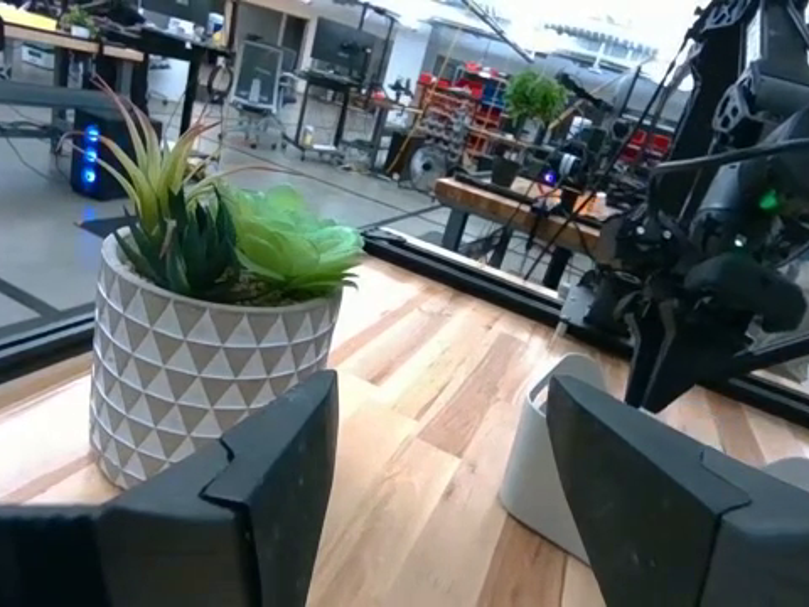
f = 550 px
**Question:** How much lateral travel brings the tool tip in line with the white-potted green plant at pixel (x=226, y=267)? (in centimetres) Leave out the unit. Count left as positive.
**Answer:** 9.6

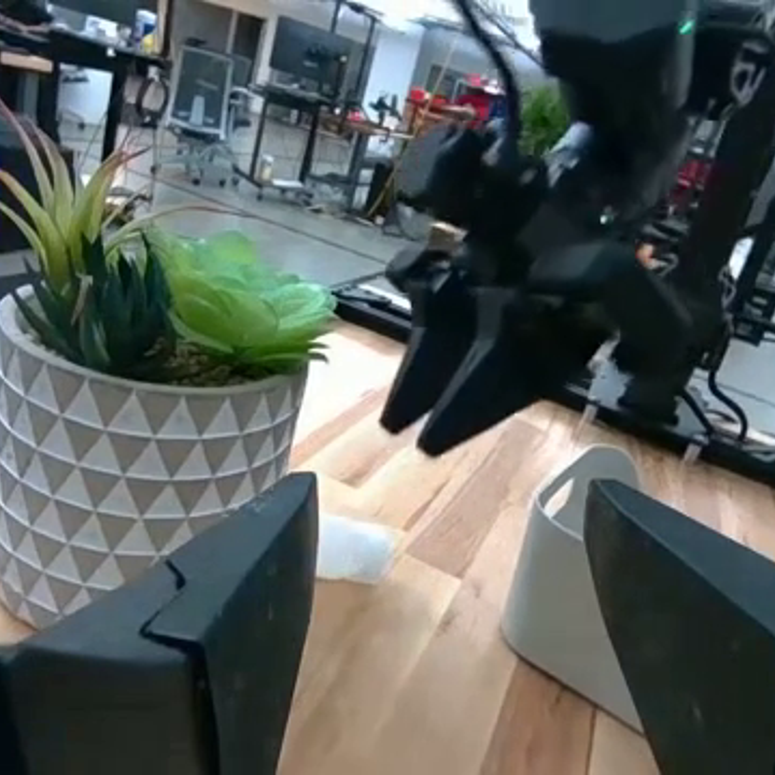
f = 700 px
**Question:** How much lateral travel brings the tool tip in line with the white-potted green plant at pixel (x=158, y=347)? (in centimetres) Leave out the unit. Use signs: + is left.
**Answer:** 10.3

